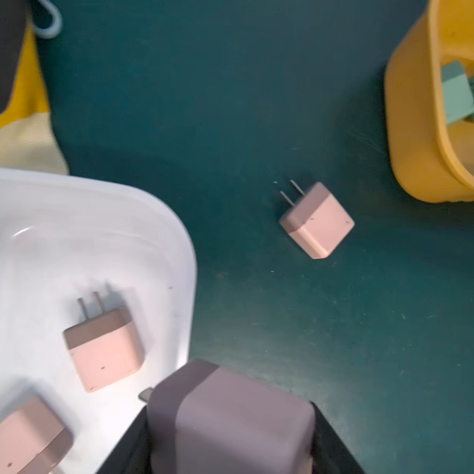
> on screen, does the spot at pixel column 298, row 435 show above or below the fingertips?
below
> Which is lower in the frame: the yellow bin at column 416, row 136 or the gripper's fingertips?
the gripper's fingertips
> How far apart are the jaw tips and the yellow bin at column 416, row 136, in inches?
8.7 inches
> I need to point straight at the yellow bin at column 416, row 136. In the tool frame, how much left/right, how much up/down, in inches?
5.6 inches right; 2.8 inches up
